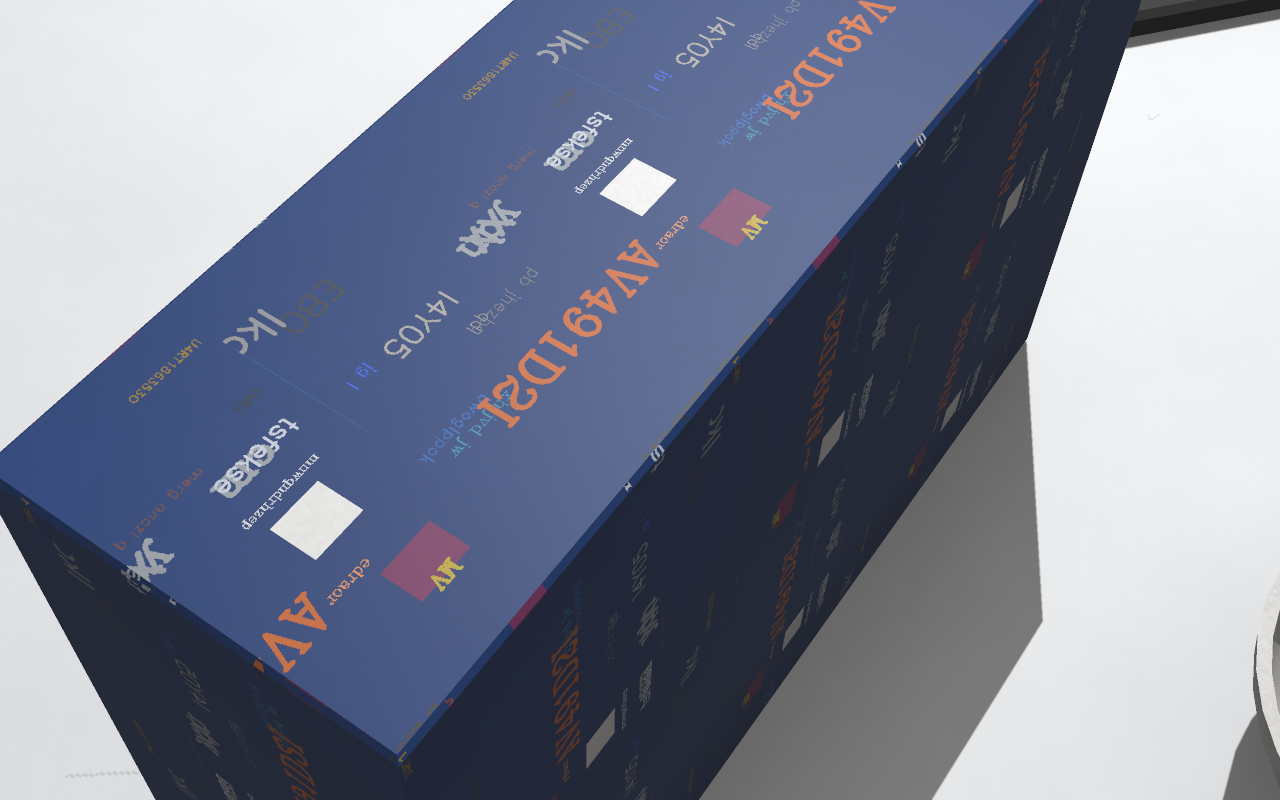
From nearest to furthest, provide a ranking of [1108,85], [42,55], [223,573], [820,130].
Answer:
[223,573] < [820,130] < [1108,85] < [42,55]

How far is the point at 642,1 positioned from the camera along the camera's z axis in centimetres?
25.6

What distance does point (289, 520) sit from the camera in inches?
7.82

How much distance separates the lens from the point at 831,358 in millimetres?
256

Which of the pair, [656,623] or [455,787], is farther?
[656,623]

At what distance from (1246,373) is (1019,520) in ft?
0.252

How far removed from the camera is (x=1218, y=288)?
0.427m

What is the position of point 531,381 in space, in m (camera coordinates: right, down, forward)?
(-0.014, -0.002, 0.212)

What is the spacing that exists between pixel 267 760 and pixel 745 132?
0.110 meters

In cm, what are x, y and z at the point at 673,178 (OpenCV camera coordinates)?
(0.5, -3.1, 23.4)

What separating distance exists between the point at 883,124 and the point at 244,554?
4.37 inches

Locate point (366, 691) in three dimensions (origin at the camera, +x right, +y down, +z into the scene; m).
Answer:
(-0.031, 0.033, 0.186)

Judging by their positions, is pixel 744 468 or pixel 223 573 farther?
pixel 744 468

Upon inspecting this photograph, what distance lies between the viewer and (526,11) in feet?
0.833

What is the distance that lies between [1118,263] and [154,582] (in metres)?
0.305

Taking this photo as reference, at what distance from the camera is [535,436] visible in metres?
0.207

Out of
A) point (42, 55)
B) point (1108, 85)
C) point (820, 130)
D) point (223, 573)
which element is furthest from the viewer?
point (42, 55)

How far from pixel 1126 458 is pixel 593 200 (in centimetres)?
20.9

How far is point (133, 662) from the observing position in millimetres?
223

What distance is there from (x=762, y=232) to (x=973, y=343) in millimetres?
138

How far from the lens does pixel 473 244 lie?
22.6cm

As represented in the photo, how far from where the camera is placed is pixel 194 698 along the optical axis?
0.216 meters
